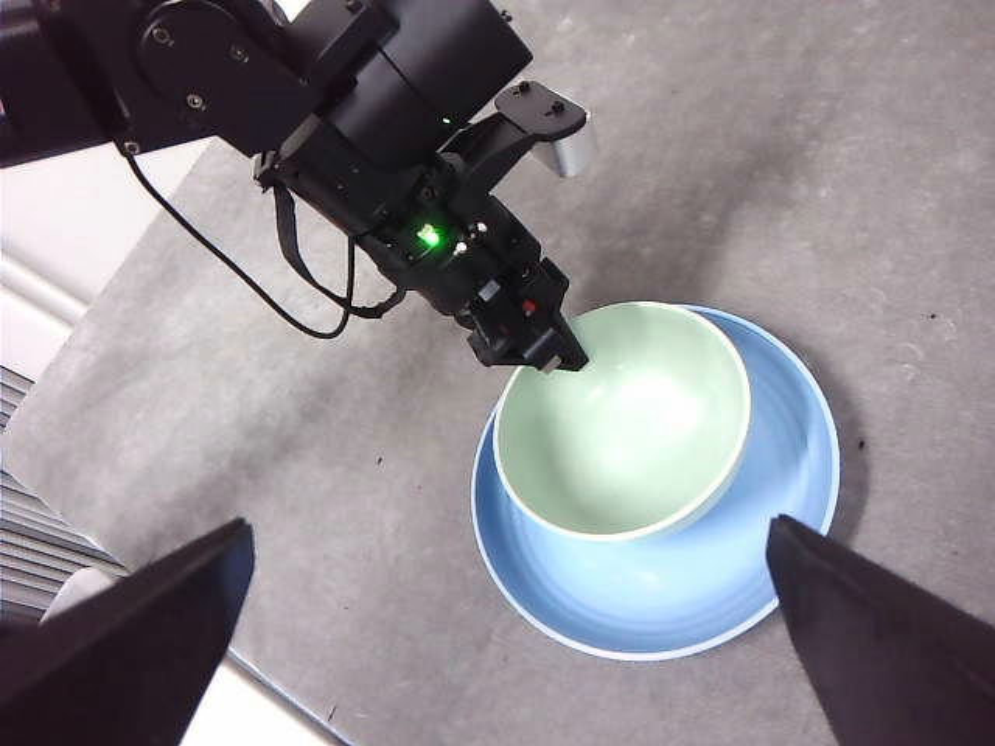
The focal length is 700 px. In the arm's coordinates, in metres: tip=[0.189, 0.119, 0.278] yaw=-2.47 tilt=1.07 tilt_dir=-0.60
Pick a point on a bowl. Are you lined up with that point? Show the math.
Bowl: pixel (622, 421)
Going straight down, the gripper lands at: (785, 740)
Offset right in the image ≈ -0.053 m
Offset up in the image ≈ 0.170 m
Image right, in the arm's axes = (cos(yaw), sin(yaw)) = (cos(-2.47), sin(-2.47)) = (-0.783, -0.622)
Image up, in the arm's axes = (-sin(yaw), cos(yaw)) = (0.622, -0.783)
Move = offset right × image right + offset up × image up = -0.053 × (-0.783, -0.622) + 0.170 × (0.622, -0.783) = (0.147, -0.100) m
Target = tip + move = (0.189, 0.119) + (0.147, -0.100) = (0.336, 0.019) m
Distance to move = √(0.147² + (-0.100)²) = 0.178 m
Lined up (within 0.02 m)? 0.178 ≥ 0.02, so no
